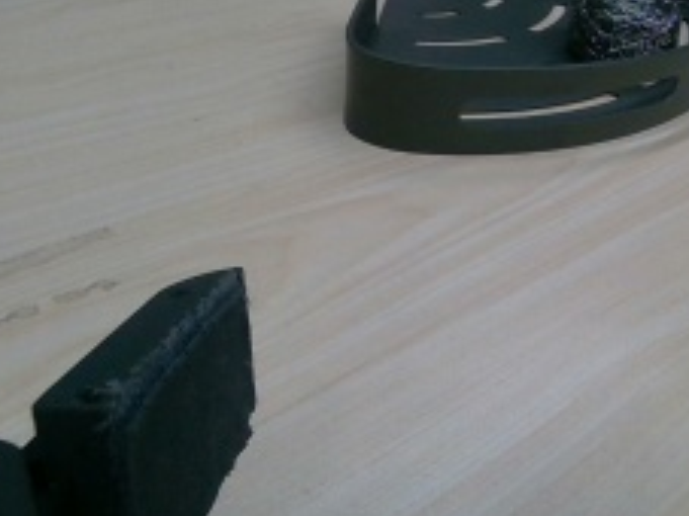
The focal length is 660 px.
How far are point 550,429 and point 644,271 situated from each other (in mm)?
83

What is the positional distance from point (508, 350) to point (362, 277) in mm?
56

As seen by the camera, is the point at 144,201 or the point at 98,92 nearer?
the point at 144,201

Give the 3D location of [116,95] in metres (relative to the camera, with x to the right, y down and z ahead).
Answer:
(-0.101, -0.073, 0.318)

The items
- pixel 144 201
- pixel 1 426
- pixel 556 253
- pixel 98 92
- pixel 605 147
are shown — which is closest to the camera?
pixel 1 426

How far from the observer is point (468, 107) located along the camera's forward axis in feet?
0.918

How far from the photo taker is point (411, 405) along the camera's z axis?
0.189m

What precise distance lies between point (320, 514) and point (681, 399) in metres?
0.112

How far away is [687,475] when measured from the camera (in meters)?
0.168

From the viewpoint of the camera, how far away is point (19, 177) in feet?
0.892

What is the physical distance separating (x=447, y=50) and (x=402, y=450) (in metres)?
0.251

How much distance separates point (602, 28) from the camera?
1.077ft

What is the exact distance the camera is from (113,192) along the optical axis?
26.4 centimetres

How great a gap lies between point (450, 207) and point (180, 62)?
0.168 metres

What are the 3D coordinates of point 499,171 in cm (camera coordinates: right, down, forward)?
(6.7, -3.7, 27.6)

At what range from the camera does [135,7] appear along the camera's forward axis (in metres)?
0.390

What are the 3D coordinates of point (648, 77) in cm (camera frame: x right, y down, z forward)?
(14.0, -8.4, 28.6)

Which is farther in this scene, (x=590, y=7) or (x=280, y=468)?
(x=590, y=7)

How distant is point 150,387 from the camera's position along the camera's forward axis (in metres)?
0.073

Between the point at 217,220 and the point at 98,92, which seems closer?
the point at 217,220

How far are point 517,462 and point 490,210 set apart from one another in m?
0.111

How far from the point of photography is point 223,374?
9.1 centimetres

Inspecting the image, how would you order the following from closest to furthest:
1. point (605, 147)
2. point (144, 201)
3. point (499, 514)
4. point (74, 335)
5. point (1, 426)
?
point (499, 514), point (1, 426), point (74, 335), point (144, 201), point (605, 147)
